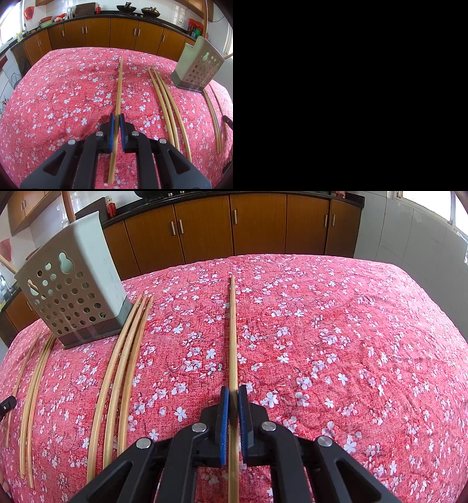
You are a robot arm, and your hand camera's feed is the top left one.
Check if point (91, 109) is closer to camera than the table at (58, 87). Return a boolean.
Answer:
True
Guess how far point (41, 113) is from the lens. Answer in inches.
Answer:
Roughly 4.5 inches from the viewpoint.
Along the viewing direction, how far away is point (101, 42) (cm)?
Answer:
Looks like 116.8 centimetres.
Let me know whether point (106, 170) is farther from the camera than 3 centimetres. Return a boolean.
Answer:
True
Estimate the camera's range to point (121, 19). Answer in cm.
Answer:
Point (121, 19) sits about 86.8 centimetres away.
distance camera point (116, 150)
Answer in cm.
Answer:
Close to 9.8 centimetres.
